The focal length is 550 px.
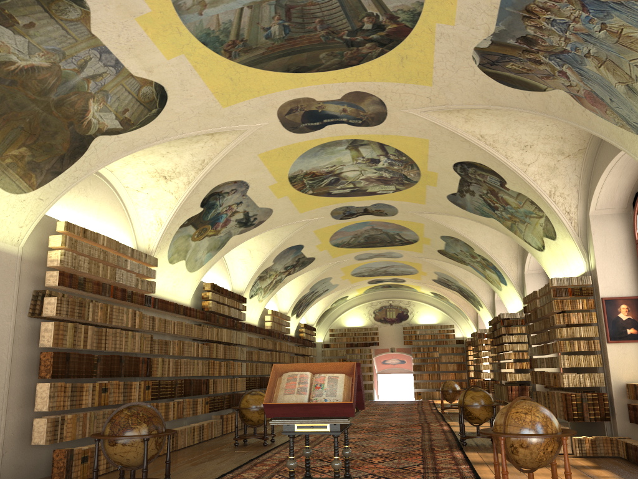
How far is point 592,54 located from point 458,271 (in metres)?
20.3

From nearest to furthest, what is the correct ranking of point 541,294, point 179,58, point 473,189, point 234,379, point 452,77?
1. point 179,58
2. point 452,77
3. point 541,294
4. point 473,189
5. point 234,379

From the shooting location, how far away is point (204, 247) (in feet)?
55.5

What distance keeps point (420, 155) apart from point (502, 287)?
10278 mm

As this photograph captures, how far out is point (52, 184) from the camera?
10.2 metres

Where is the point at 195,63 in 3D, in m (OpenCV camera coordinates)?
(-2.19, -3.30, 9.78)

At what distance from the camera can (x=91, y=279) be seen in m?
11.3

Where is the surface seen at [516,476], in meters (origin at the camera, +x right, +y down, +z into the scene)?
(3.44, 3.93, 9.63)

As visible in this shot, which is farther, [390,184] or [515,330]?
[515,330]

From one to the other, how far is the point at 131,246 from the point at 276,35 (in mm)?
7352

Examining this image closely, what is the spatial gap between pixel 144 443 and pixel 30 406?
11.6 ft

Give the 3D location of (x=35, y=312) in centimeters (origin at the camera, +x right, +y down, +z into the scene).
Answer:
(-540, 118, 1052)

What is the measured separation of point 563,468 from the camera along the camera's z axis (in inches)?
406

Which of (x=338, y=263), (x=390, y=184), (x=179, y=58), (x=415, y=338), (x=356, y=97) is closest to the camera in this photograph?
(x=179, y=58)

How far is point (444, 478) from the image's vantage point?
370 inches

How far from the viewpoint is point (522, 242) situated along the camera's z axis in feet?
53.9

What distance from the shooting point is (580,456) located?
11563 millimetres

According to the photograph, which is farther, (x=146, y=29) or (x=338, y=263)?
(x=338, y=263)

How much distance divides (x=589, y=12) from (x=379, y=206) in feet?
40.6

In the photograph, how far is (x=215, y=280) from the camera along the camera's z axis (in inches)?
802

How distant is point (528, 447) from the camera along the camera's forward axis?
7.24 m

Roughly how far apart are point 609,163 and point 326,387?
25.5 feet
